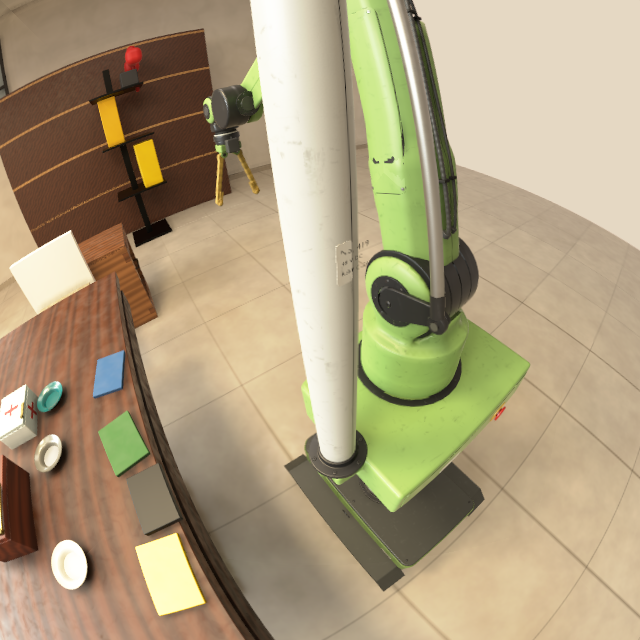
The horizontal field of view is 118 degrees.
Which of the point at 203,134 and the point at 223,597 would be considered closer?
the point at 223,597

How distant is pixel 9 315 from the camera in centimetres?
228.2

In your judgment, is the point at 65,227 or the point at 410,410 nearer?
the point at 410,410

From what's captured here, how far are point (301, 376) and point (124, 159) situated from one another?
287.1 centimetres

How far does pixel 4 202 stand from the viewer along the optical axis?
7.666 ft

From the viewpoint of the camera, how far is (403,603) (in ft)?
2.490

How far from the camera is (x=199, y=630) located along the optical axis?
0.275 meters

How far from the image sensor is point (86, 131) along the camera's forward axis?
226.5 cm

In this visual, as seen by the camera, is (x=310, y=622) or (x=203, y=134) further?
(x=203, y=134)

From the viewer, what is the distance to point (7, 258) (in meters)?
2.697

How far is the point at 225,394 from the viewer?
4.968ft

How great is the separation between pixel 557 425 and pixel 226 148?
5.887 feet

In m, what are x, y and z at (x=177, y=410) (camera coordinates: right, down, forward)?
(-0.734, 0.466, 1.448)

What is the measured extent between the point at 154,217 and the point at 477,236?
3625 millimetres

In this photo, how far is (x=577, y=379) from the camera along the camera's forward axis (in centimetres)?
135.4

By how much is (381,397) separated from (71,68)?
4032 millimetres

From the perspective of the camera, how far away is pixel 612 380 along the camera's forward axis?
129.4 centimetres

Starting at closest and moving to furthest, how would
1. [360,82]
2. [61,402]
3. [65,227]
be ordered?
[360,82] < [61,402] < [65,227]

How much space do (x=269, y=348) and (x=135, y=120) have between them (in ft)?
10.087

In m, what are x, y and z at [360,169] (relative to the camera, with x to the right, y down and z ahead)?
(0.591, -2.197, 4.171)

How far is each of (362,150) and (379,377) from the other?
5716 millimetres

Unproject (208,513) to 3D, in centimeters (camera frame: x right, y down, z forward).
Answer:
(-46.1, 80.0, 106.2)

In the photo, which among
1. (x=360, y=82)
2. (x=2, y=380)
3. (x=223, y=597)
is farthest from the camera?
(x=2, y=380)
